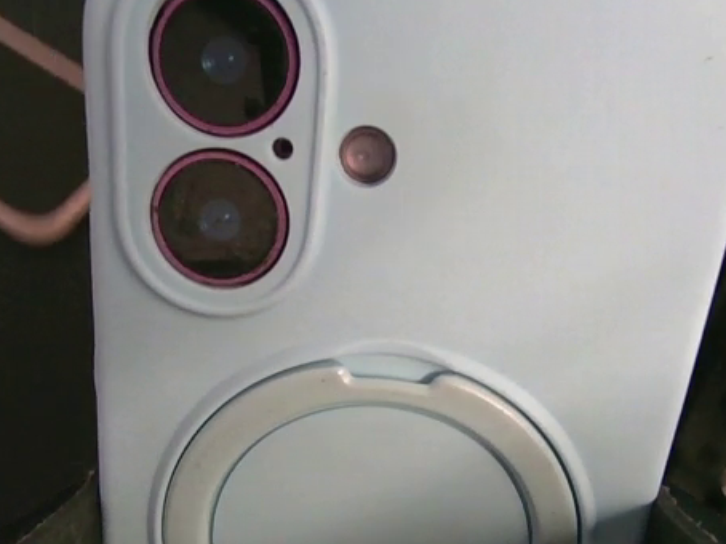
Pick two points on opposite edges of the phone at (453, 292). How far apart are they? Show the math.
True size ≈ 7.7 cm
Edges: (95, 292), (712, 292)
Apparent size = 712 - 95 = 617 px
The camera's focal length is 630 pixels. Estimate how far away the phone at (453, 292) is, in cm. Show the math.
Depth = focal length * true size / apparent size = 630 * 7.7 / 617 = 7.9 cm
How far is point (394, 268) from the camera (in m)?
0.077
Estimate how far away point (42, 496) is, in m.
0.232
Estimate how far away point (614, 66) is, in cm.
7.2
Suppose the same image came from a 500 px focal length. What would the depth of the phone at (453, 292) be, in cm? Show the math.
Depth = focal length * true size / apparent size = 500 * 7.7 / 617 = 6.2 cm
